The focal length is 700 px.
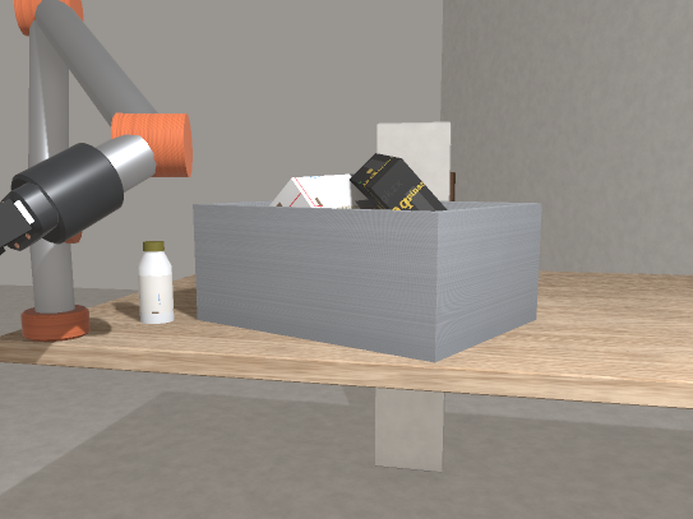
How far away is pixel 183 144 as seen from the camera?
68.8cm

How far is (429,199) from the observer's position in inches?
35.75

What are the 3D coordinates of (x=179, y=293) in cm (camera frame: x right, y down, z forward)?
(-30.3, 6.3, 125.5)

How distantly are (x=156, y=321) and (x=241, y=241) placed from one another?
179 mm

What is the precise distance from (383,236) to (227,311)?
0.289m

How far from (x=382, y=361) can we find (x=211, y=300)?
32.1 cm

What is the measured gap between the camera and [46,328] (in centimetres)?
88.3

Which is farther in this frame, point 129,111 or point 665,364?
point 665,364

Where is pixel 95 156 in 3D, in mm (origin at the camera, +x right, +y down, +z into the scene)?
(-229, -94, 639)

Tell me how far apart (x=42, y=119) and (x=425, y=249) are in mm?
520

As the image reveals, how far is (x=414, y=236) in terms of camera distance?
2.591 ft

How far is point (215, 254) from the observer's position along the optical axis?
0.988 meters

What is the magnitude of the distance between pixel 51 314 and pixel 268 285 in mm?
281

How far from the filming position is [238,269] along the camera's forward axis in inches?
37.94

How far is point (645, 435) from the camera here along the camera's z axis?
262.6 cm

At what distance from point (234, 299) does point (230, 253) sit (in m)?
0.065

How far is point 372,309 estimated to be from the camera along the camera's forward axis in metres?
0.834

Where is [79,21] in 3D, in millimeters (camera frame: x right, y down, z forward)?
(-331, -295, 880)

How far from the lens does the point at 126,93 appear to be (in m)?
0.744
